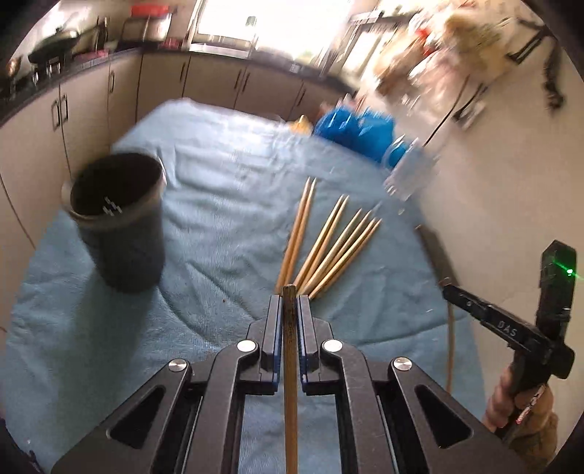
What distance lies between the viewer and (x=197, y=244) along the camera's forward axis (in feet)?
0.741

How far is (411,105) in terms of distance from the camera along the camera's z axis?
2.335 feet

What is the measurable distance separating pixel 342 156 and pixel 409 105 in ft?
1.827

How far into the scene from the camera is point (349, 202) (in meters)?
0.396

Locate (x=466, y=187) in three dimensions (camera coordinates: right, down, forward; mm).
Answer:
(514, -165, 488)

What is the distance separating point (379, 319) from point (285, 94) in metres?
1.401

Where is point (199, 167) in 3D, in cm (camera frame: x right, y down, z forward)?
(-13.6, -11.6, 30.5)

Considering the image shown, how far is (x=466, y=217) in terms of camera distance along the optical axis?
19.26 inches

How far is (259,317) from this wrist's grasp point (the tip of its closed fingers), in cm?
8.6

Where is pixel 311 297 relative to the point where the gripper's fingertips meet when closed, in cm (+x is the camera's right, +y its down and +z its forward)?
(2.2, 2.2, 10.0)

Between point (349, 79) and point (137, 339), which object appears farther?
point (349, 79)

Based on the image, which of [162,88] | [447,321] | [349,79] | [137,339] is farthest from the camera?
[349,79]

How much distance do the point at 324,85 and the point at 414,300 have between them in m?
1.378

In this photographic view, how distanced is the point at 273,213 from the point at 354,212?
0.162 metres

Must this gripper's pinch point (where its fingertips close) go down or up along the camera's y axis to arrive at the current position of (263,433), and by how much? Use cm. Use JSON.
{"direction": "down", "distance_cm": 12.0}

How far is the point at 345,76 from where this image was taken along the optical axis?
1.338 m

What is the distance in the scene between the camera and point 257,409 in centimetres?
14.7

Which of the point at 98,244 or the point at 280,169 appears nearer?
the point at 98,244

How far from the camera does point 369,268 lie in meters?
0.308

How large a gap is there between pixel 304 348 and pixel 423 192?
0.768 metres

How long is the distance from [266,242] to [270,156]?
20.7cm

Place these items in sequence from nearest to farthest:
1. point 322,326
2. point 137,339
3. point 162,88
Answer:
1. point 322,326
2. point 137,339
3. point 162,88

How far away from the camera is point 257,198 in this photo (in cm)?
30.9

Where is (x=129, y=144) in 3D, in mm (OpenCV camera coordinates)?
(-268, -166, 276)

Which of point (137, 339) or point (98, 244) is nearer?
point (98, 244)

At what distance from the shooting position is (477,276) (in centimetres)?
43.1

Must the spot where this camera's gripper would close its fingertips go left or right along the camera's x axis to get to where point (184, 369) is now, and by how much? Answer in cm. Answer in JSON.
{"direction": "left", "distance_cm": 3.6}
